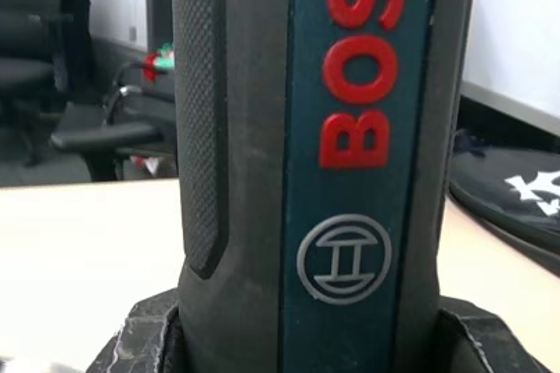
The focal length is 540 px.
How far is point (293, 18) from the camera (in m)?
0.057
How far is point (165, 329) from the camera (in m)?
0.074
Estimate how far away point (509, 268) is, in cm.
52.1
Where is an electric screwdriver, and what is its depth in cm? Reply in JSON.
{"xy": [322, 25], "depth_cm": 5.7}
